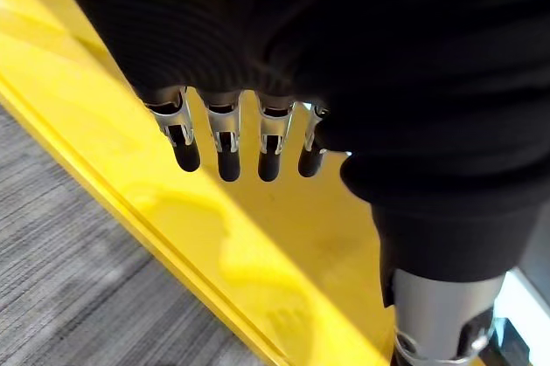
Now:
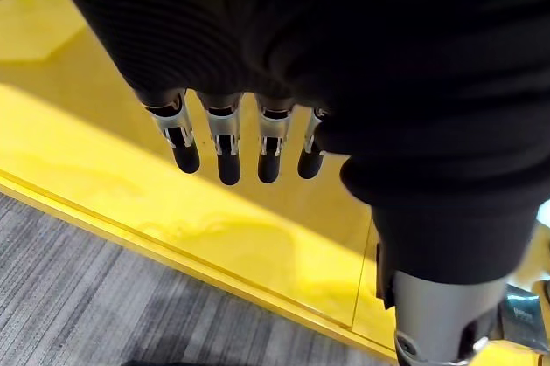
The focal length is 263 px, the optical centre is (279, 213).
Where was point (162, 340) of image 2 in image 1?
[159, 363]
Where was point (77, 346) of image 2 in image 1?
[77, 343]
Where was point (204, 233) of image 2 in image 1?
[256, 287]
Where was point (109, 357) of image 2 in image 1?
[104, 365]
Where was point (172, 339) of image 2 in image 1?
[168, 365]
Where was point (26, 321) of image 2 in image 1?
[38, 302]
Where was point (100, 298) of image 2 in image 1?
[114, 301]
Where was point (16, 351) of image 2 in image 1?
[17, 330]
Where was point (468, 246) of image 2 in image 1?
on the gripper
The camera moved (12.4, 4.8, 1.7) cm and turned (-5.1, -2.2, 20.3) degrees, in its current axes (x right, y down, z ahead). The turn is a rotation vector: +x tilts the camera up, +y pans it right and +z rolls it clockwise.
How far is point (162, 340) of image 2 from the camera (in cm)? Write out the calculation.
In image 1: (159, 363)
Lens distortion: small
With the camera's turn undone = (159, 363) rotated by (5.1, 2.2, -20.3) degrees = (228, 360)
Disparity in x = 228 − 162 = 66 px
Pixels from centre = 228 − 279 = -51 px
Depth = (focal length × move right − pixels from centre × move ahead) / disparity = (263 × 12.4 − (-51) × 1.7) / 66 = (3261.2 − (-86.7)) / 66 = 3347.9 / 66 = 50.7 cm
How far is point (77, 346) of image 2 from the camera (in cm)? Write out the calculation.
In image 1: (77, 343)
Lens distortion: small
With the camera's turn undone = (77, 343) rotated by (5.1, 2.2, -20.3) degrees = (150, 368)
Disparity in x = 150 − 77 = 73 px
Pixels from centre = 150 − 279 = -129 px
Depth = (focal length × move right − pixels from centre × move ahead) / disparity = (263 × 12.4 − (-129) × 1.7) / 73 = (3261.2 − (-219.3)) / 73 = 3480.5 / 73 = 47.7 cm
